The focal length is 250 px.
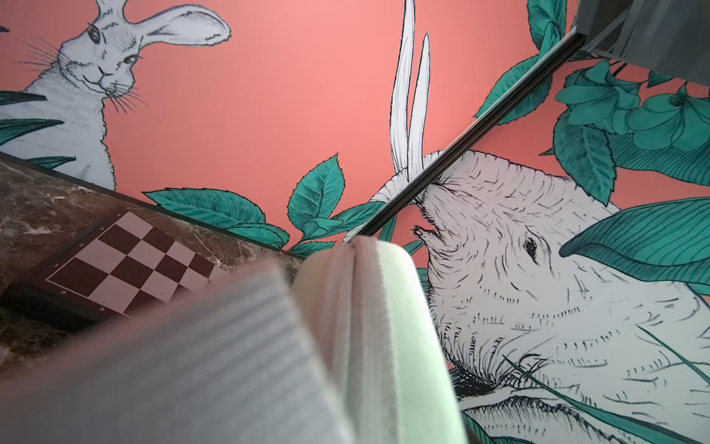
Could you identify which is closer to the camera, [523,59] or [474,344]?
[474,344]

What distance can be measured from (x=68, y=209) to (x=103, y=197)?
4.7cm

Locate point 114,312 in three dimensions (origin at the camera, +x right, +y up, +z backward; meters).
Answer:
(-0.232, -0.090, -0.246)

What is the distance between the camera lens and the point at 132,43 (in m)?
0.304

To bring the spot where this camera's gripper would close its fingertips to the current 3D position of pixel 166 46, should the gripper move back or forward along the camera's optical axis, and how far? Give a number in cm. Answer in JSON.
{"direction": "forward", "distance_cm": 22.6}

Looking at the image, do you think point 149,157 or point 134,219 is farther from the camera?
point 149,157

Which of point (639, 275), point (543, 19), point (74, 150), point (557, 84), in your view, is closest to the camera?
point (74, 150)

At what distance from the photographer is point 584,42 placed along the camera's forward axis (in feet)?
2.201

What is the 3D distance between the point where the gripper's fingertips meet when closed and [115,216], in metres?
0.368

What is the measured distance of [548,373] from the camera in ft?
1.681

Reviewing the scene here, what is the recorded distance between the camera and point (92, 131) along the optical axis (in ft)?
1.106

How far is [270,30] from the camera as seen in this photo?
1.206ft

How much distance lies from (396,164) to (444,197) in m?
0.180

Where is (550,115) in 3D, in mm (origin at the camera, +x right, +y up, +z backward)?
(543, 252, -668)

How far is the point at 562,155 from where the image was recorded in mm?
623

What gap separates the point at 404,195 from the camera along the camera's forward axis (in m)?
0.799

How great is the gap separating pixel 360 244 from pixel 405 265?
21 millimetres

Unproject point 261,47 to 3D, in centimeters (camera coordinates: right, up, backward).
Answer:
(-13.1, 23.8, -37.6)

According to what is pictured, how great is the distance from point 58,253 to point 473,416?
0.747 metres

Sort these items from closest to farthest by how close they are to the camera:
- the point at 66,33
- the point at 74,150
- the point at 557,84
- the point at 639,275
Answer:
1. the point at 66,33
2. the point at 74,150
3. the point at 639,275
4. the point at 557,84

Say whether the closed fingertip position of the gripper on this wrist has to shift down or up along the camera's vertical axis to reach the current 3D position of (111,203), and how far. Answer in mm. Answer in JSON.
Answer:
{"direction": "up", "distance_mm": 66}

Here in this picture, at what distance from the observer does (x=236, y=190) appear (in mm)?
512

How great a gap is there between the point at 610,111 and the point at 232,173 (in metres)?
0.879

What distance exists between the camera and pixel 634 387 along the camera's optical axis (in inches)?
17.74

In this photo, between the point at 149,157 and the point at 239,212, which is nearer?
the point at 149,157

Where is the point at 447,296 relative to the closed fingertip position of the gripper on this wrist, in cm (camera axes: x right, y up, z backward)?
(26.1, -15.0, -56.4)

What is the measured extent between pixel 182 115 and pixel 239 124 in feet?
0.270
